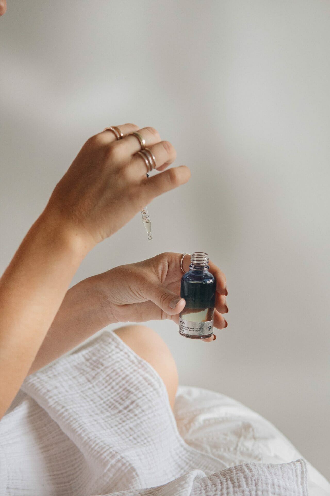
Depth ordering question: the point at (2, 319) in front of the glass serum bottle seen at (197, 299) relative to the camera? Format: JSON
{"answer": true}

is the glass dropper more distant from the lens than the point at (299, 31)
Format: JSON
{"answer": false}

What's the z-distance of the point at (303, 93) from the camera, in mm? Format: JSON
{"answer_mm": 1000}

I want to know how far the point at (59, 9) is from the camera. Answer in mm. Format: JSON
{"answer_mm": 923}

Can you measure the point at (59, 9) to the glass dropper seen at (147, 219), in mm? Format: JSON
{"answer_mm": 408}

